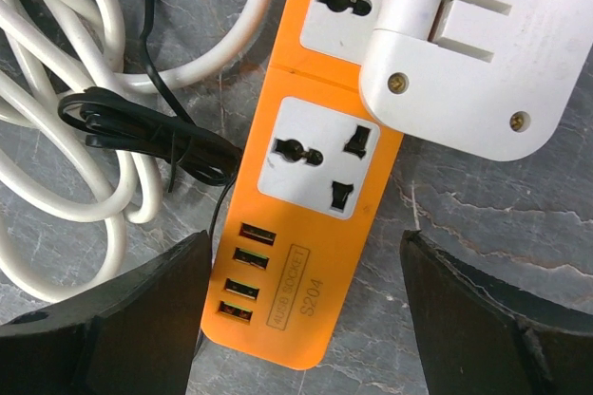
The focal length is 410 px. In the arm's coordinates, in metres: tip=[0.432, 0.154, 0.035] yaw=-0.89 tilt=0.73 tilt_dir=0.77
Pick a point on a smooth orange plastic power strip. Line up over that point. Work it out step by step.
Smooth orange plastic power strip: at (277, 326)
Where the gripper would land: (305, 240)
Error right in the picture ≈ -0.010 m
Error up in the picture ≈ -0.030 m
Picture right, in the arm's axes = (cos(yaw), sin(yaw)) = (cos(-0.89), sin(-0.89)) = (0.629, -0.777)
Picture up, in the arm's axes = (-sin(yaw), cos(yaw)) = (0.777, 0.629)
Move = error right × picture right + error up × picture up = -0.010 × (0.629, -0.777) + (-0.030) × (0.777, 0.629) = (-0.030, -0.011) m
Target = tip + move = (0.432, 0.154) + (-0.030, -0.011) = (0.402, 0.143) m
Distance to move = √((-0.030)² + (-0.011)²) = 0.032 m
Lined up to begin with (within 0.02 m)? 0.032 ≥ 0.02, so no
